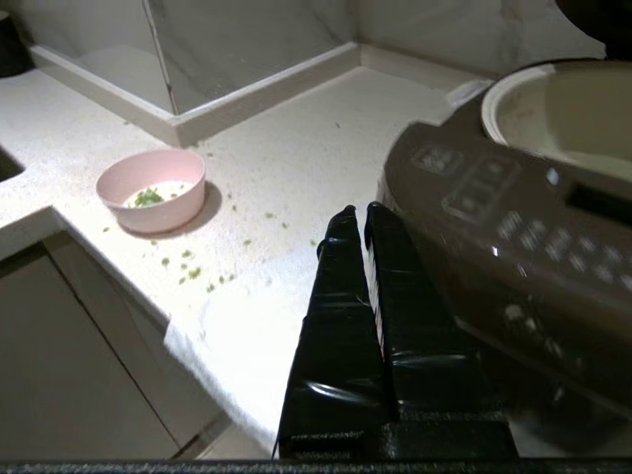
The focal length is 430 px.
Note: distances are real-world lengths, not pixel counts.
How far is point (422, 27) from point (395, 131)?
23.1 cm

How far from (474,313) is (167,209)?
1.167 ft

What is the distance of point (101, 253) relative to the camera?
0.462m

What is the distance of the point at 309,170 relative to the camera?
556 mm

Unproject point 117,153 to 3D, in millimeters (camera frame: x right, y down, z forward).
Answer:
(-282, -119, 609)

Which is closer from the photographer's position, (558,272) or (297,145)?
(558,272)

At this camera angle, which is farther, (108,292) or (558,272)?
(108,292)

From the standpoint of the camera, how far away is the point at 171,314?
39.4 cm

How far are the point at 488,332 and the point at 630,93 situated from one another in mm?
313

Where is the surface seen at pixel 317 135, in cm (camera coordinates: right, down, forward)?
(0.2, -14.9, 62.3)

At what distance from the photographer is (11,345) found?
1.918ft

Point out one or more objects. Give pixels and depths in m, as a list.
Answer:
- bowl (151,189): 0.536 m

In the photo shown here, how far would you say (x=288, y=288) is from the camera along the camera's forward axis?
0.401 m

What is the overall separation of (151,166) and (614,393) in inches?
20.20

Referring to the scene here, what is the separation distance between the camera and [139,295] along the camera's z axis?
1.409 ft

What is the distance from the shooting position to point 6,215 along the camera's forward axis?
513mm

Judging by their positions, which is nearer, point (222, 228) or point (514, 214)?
point (514, 214)

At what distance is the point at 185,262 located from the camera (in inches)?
17.40
